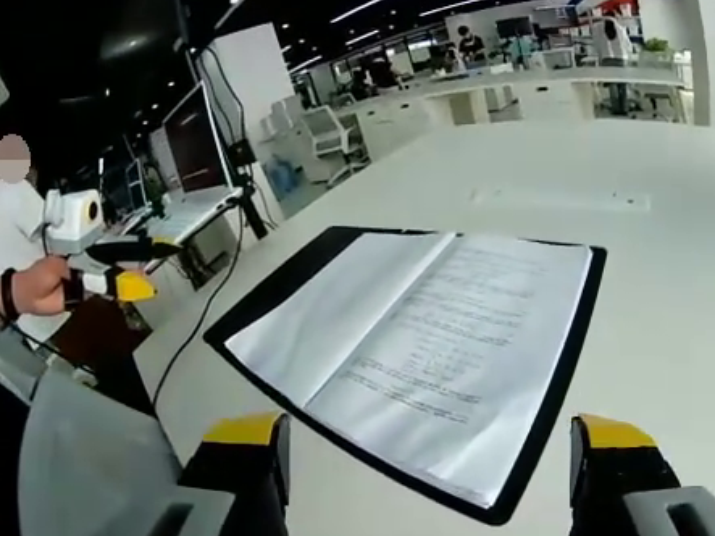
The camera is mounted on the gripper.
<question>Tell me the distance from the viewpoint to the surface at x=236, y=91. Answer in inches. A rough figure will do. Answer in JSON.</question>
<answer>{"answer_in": 154}</answer>
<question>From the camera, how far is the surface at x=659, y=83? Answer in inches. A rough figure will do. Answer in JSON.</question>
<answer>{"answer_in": 50}</answer>
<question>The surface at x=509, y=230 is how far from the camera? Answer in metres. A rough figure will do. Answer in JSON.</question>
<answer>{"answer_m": 0.43}</answer>
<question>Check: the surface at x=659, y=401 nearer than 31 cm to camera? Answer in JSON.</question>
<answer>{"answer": true}</answer>
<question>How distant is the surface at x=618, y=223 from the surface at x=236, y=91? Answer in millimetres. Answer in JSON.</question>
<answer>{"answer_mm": 4670}</answer>
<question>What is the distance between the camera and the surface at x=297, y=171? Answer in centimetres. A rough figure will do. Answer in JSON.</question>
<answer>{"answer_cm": 406}</answer>
